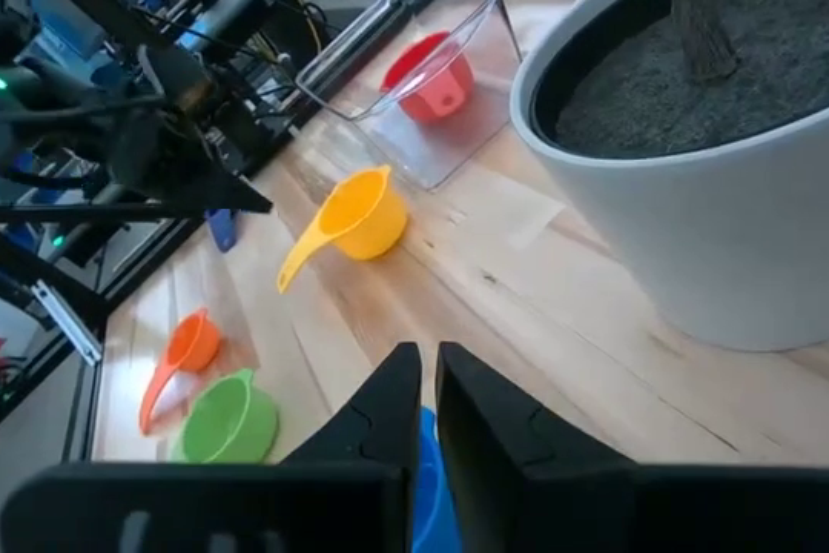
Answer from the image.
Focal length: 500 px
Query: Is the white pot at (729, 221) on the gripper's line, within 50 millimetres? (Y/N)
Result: N
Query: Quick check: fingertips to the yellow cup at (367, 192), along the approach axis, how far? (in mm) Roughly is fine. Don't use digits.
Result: three hundred fifty-nine millimetres
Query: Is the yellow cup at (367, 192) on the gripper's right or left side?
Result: left
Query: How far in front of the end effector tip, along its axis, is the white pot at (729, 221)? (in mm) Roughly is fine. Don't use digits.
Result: fifty-four millimetres
